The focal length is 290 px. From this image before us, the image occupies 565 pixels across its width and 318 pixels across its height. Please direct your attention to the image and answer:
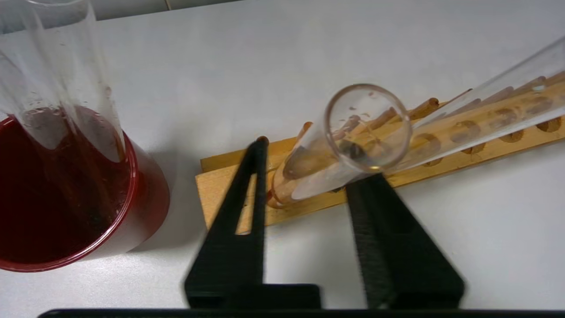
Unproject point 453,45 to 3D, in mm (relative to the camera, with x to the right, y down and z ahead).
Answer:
(183, -117, 296)

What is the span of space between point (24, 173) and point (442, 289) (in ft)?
0.667

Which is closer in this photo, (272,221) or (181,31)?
(272,221)

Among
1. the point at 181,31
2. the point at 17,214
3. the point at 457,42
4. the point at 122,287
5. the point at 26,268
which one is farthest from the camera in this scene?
the point at 457,42

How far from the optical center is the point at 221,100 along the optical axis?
254 millimetres

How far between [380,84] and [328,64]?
54mm

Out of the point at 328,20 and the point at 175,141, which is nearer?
the point at 175,141

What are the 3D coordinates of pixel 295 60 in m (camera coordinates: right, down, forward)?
(0.015, -0.092, 0.273)

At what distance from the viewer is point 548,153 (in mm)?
276

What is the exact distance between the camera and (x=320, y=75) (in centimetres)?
27.0

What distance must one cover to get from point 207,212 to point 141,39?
0.204 meters

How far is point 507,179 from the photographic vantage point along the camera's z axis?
0.865ft

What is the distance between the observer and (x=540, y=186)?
0.266m

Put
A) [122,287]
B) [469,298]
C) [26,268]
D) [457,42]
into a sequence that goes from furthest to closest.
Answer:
[457,42]
[469,298]
[122,287]
[26,268]

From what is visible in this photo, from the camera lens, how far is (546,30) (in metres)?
0.315

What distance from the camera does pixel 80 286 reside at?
206mm

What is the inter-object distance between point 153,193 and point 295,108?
5.51 inches

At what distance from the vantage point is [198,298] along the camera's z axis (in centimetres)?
6.8

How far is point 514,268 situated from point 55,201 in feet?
1.157

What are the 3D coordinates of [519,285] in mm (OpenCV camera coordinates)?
(202, 109, 238)

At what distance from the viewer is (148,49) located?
0.856 feet

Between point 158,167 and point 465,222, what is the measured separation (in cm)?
26.3

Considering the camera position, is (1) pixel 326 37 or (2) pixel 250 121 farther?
(1) pixel 326 37
